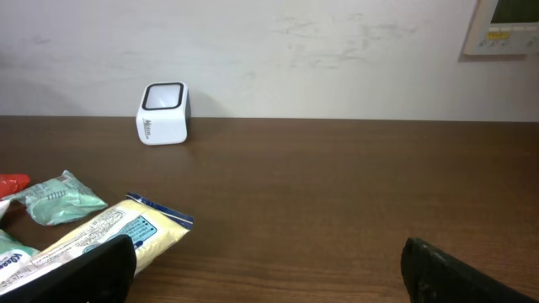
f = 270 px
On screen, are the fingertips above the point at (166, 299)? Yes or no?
yes

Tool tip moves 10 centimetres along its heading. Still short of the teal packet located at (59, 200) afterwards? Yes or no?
yes

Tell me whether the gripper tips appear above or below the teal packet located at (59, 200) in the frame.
below

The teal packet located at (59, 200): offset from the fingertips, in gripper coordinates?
left 262 millimetres; down 127 millimetres; forward 209 millimetres

